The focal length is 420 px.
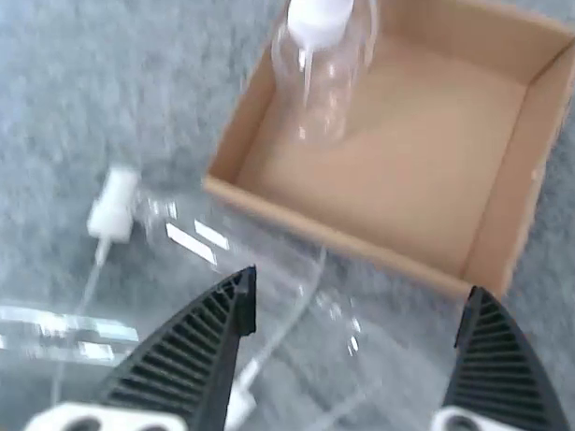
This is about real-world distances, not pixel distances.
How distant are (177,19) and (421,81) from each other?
17.4cm

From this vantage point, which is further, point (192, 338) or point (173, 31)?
point (173, 31)

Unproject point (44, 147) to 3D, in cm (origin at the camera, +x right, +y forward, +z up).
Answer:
(-15.9, 28.1, 4.5)

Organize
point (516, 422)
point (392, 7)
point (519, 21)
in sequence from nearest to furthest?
point (516, 422) → point (519, 21) → point (392, 7)

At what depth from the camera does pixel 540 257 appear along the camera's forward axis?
9.51 inches

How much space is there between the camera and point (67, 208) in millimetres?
271

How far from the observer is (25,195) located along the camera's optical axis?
0.901 ft

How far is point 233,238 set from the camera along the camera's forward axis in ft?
0.840

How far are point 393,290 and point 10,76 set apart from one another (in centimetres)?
29.3

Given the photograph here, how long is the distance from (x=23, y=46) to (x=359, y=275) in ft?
0.921

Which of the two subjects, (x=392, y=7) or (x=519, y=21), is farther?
(x=392, y=7)

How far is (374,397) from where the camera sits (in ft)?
0.773

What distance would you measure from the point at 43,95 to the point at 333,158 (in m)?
0.200

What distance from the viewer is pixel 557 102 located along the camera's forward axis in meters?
0.213

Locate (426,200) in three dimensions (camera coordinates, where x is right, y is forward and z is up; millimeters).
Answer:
(84, 252, 9)

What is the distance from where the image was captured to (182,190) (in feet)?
0.871

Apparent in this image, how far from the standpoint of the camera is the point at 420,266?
0.637 ft

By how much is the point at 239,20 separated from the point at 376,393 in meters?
0.257

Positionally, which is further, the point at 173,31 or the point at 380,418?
the point at 173,31

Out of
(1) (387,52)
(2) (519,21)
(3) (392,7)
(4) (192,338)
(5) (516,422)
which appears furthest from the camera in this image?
(1) (387,52)

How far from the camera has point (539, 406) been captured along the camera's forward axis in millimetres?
80

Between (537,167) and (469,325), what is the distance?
5.51 inches

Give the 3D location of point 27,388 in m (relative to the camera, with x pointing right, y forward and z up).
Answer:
(-0.150, 0.249, -0.100)
